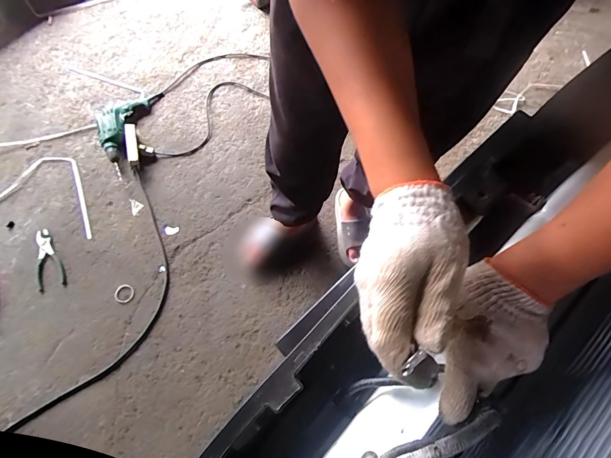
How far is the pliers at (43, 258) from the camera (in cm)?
110.2
